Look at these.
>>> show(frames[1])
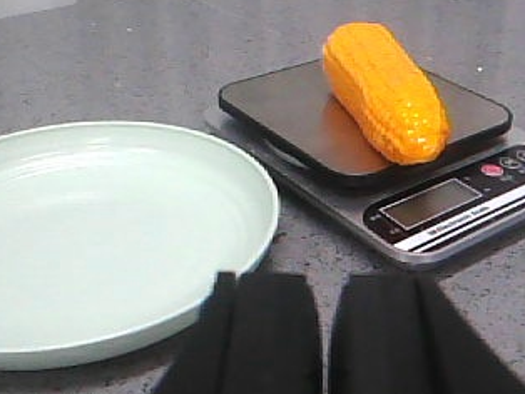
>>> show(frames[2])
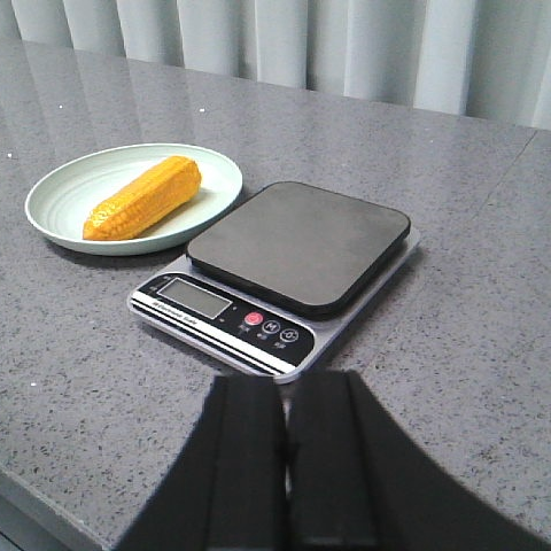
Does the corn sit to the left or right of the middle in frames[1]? right
